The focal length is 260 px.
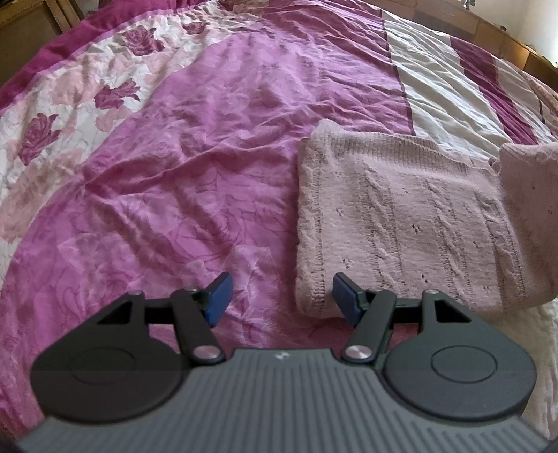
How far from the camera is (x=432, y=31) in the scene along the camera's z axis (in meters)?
0.687

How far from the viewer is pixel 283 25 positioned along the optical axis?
1.982 feet

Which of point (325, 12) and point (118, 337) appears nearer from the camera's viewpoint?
point (118, 337)

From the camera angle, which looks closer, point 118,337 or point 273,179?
point 118,337

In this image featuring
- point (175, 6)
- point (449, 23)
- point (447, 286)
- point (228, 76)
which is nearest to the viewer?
point (447, 286)

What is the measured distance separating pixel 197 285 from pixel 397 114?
1.231 ft

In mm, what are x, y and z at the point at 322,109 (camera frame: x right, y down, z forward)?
(54, -145, 338)

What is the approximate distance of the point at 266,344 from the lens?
0.155m

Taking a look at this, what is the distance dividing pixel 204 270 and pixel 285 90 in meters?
0.291

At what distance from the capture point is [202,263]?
190 millimetres

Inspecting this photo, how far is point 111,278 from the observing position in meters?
0.176

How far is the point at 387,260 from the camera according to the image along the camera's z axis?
198mm

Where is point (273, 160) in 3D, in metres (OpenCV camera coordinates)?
(-0.010, -0.056, 0.265)

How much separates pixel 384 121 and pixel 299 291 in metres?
0.303

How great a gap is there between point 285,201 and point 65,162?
0.926 feet

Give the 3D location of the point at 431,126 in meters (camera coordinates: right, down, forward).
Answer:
(0.240, -0.141, 0.353)

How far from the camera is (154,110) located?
0.315 meters

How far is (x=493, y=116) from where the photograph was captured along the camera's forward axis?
16.49 inches

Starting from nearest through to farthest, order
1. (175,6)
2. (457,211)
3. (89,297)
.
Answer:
(89,297)
(457,211)
(175,6)

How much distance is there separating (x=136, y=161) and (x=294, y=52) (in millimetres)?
407

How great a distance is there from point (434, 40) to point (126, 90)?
0.925 m

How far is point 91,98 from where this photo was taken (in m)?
0.312

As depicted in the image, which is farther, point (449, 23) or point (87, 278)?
point (449, 23)
